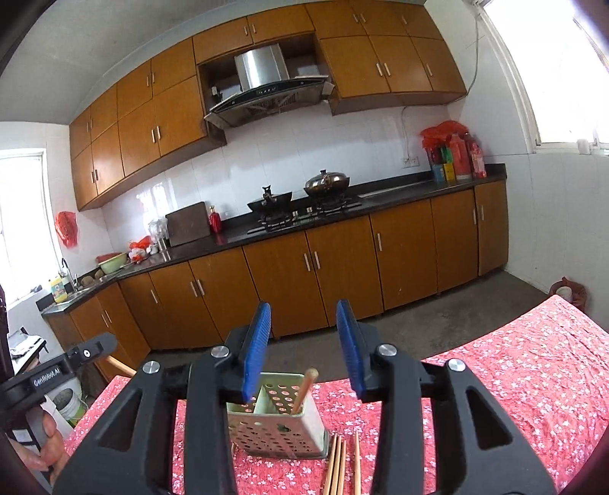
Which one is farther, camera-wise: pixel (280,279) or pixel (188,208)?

Checking pixel (280,279) against pixel (188,208), the farther from the camera turns out to be pixel (188,208).

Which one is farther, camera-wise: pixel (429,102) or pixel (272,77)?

Checking pixel (429,102) against pixel (272,77), the farther from the camera turns out to be pixel (429,102).

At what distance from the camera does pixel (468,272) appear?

The camera is separated from pixel (468,272) by 1.38 meters.

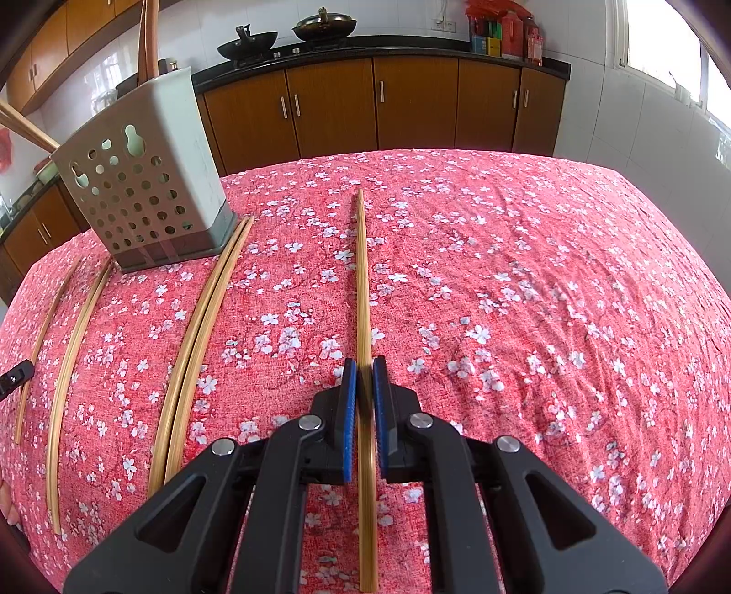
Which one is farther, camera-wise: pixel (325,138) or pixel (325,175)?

Checking pixel (325,138) against pixel (325,175), the farther from the camera turns out to be pixel (325,138).

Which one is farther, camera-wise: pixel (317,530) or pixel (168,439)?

Checking pixel (317,530) against pixel (168,439), the farther from the camera turns out to be pixel (168,439).

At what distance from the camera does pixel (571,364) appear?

The camera is separated from pixel (571,364) by 0.12 meters.

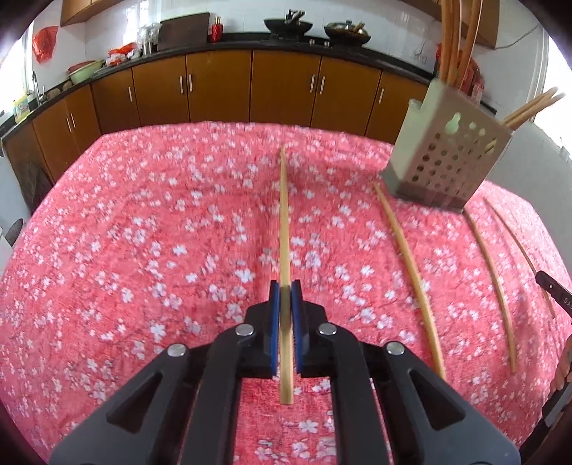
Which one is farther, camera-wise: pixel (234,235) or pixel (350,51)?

Checking pixel (234,235) against pixel (350,51), the farther from the camera turns out to be pixel (350,51).

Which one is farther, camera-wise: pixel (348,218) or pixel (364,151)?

Checking pixel (348,218) against pixel (364,151), the farther from the camera turns out to be pixel (364,151).

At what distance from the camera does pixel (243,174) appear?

The camera is separated from pixel (243,174) by 0.22 meters.

